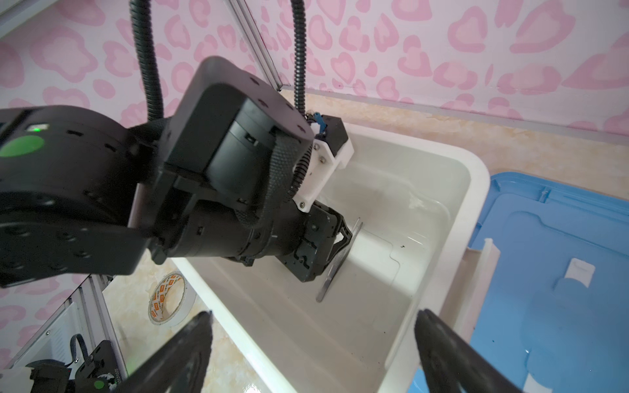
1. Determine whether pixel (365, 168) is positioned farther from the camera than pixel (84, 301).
no
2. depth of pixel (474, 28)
34.6 cm
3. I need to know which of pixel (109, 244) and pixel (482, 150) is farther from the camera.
pixel (482, 150)
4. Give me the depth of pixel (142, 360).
39.9 cm
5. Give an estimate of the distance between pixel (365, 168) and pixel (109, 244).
25.1 cm
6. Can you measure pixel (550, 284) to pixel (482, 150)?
20.8 cm
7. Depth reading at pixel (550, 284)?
25.7 cm
